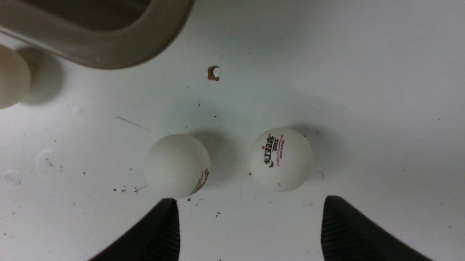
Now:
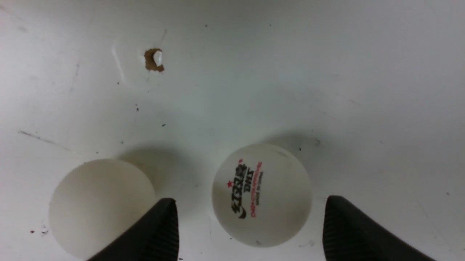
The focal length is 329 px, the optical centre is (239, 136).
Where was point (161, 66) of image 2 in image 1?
[217, 77]
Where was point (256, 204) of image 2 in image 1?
[280, 158]
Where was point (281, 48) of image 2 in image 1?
[295, 69]
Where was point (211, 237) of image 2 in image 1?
[242, 198]
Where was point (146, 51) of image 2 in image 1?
[209, 67]
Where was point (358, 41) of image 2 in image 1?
[345, 66]
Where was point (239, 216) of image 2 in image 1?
[269, 166]
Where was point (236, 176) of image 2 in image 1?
[267, 142]
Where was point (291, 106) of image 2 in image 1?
[301, 106]
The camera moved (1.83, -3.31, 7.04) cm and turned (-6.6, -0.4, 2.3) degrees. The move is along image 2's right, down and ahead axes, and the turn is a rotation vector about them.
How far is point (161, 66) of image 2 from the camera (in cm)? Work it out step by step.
Same point in image 1: (217, 77)
Lens distortion: small
Without the rotation = (217, 77) rotated by (6.6, 0.4, -2.3) degrees = (216, 38)
Shift in x = 216 − 161 = 55 px
Pixels from centre = 216 − 239 = -23 px
Depth = (focal length × move right − pixels from centre × move ahead) / shift = (329 × 1.83 − (-23) × 7.04) / 55 = (602.07 − (-161.92)) / 55 = 763.99 / 55 = 13.9 cm
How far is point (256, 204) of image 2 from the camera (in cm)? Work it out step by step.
Same point in image 1: (280, 158)
Lens distortion: small
Without the rotation = (280, 158) rotated by (6.6, 0.4, -2.3) degrees = (282, 118)
Shift in y = 118 − 204 = -86 px
Pixels from centre = 118 − 136 = -18 px
Depth = (focal length × move down − pixels from centre × move ahead) / shift = (329 × (-3.31) − (-18) × 7.04) / (-86) = (-1088.99 − (-126.72)) / (-86) = -962.27 / (-86) = 11.2 cm
